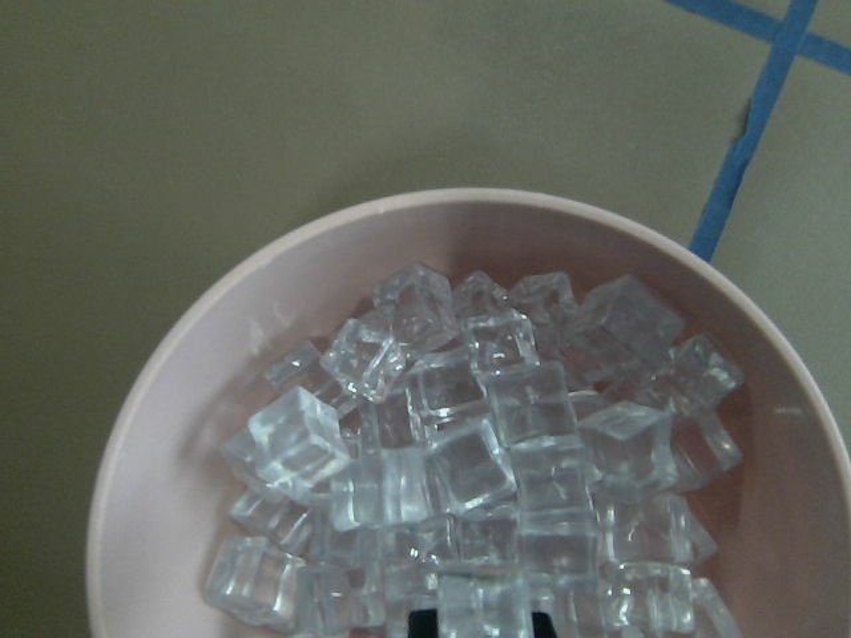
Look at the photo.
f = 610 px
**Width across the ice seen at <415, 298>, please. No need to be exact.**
Approximately 24 millimeters.

